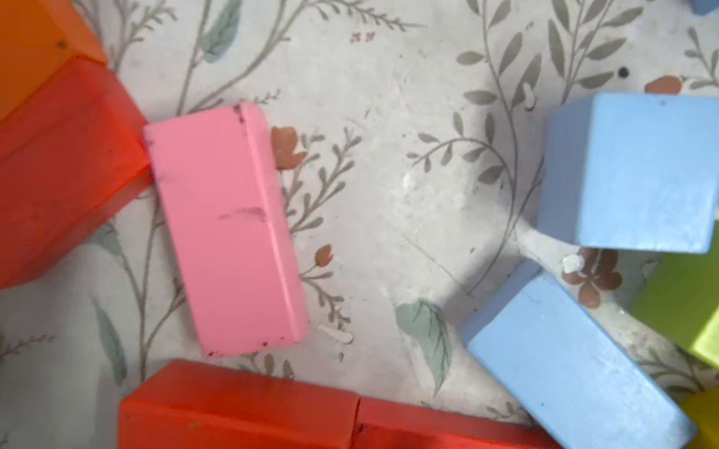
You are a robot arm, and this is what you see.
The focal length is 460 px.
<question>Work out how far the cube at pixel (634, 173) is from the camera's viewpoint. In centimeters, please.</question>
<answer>9.7cm</answer>
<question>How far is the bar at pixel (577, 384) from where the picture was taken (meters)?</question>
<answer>0.109m</answer>
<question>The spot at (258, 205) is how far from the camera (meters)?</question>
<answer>0.114m</answer>
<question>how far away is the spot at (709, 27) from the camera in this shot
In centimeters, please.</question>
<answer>11.1cm</answer>
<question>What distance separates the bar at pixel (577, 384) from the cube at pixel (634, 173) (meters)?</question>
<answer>0.049m</answer>
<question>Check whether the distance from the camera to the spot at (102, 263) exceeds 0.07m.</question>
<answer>yes</answer>
